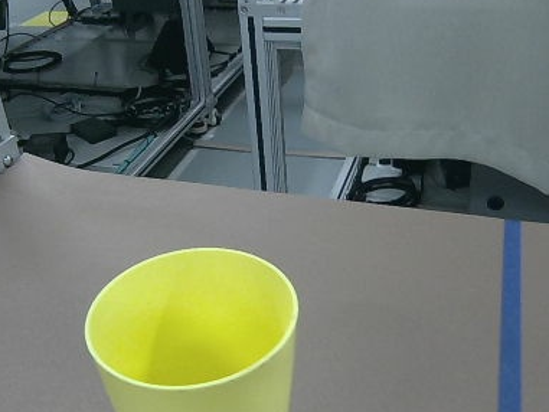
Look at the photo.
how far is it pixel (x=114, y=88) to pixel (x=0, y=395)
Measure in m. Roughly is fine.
2.34 metres
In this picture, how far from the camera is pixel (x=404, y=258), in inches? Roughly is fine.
16 inches
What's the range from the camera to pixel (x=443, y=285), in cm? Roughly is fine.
38 centimetres
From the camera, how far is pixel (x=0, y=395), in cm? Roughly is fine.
33 centimetres
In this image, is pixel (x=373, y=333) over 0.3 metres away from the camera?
Yes
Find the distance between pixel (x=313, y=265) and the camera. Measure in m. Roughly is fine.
0.41 metres
